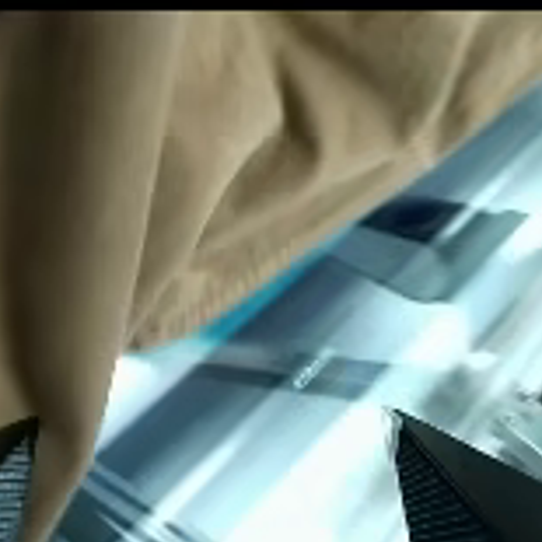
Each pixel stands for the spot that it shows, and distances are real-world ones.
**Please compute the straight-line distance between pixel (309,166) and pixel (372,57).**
~50 millimetres

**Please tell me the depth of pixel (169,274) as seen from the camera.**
~279 millimetres

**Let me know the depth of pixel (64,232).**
~222 millimetres

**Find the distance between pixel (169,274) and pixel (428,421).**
~228 millimetres

